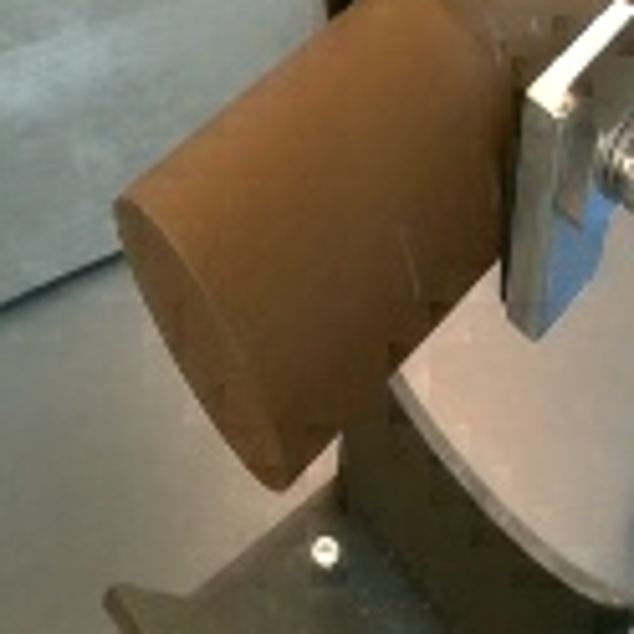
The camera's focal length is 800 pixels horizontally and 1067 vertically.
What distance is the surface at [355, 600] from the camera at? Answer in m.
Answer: 0.290 m
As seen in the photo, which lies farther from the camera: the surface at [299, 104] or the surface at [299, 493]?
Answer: The surface at [299, 493]
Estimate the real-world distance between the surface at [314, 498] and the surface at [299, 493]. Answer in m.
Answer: 0.011 m
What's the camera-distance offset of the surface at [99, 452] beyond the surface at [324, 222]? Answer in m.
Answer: 0.222 m
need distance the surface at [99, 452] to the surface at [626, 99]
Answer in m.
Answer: 0.266 m
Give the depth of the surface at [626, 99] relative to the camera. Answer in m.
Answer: 0.106 m
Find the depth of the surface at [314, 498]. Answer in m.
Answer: 0.315 m
